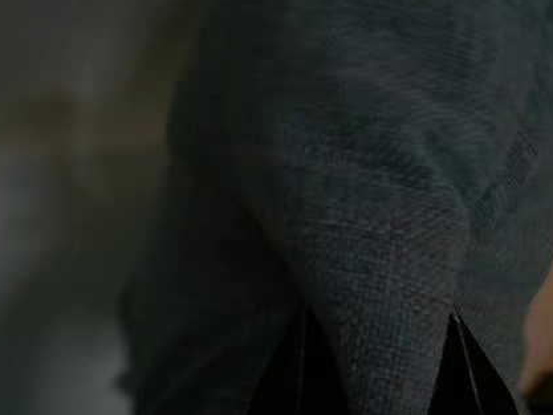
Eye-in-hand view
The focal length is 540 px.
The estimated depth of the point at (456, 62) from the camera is 3.7 in.
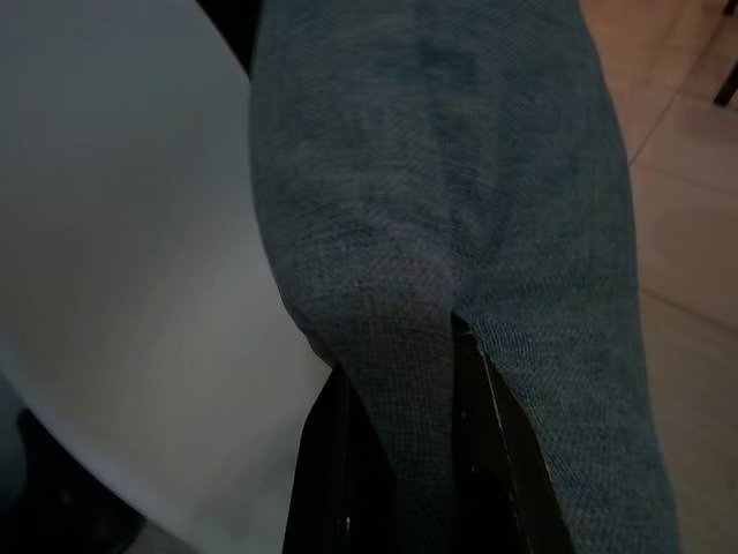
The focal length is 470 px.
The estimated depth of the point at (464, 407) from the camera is 2.7 in.
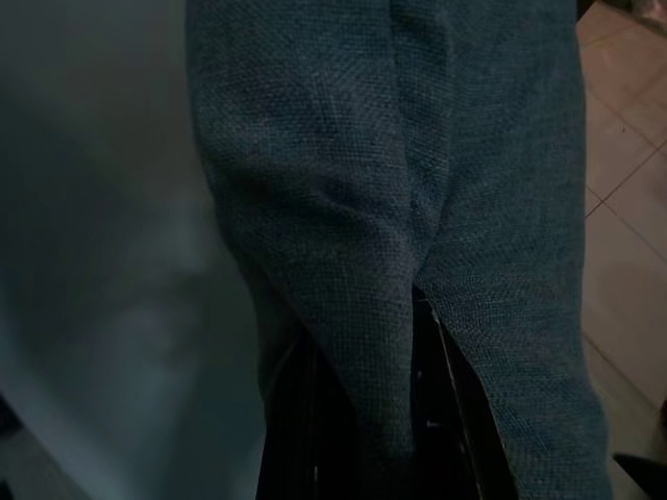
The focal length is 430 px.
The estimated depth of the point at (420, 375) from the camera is 2.8 in.
